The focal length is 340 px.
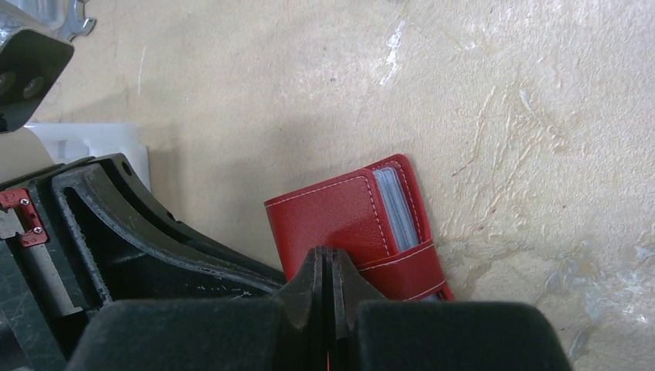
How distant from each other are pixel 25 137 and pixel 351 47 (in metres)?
0.149

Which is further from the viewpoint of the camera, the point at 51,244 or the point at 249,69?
the point at 249,69

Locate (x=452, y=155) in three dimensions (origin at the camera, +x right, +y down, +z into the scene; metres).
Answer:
(0.053, -0.015, 0.150)

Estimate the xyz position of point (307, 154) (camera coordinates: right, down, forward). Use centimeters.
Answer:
(-1.5, -1.9, 18.5)

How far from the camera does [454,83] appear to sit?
0.148m

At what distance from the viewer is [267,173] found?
0.652ft

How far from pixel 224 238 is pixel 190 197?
0.040 meters

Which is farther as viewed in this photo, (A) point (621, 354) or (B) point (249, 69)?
(B) point (249, 69)

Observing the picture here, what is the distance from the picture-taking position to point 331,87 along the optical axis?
17.6 cm

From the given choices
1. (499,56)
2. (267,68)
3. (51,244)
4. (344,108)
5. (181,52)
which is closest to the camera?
(51,244)

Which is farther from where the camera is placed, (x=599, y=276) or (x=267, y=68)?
(x=267, y=68)

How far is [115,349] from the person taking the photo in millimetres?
31

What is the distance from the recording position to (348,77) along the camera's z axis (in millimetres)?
172

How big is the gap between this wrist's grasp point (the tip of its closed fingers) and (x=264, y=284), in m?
0.038

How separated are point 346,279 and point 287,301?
0.024m

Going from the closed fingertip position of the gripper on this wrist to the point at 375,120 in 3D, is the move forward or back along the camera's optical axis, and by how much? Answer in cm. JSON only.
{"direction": "forward", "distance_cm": 2.0}

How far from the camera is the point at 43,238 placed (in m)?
0.110

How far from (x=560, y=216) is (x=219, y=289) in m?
0.151

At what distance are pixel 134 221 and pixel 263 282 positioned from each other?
2.54 inches

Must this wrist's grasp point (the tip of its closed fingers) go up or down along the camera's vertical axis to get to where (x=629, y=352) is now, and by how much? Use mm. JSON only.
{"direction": "down", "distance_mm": 25}

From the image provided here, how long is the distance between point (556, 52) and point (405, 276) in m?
0.107

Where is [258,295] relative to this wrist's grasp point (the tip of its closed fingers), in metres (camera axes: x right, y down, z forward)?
(-0.035, 0.016, 0.018)

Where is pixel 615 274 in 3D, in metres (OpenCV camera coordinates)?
(0.107, 0.032, 0.125)

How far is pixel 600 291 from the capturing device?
12.8cm

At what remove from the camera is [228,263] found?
6.37 inches

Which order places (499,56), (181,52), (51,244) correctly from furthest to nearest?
(181,52), (499,56), (51,244)

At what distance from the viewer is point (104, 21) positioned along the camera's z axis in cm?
26.8
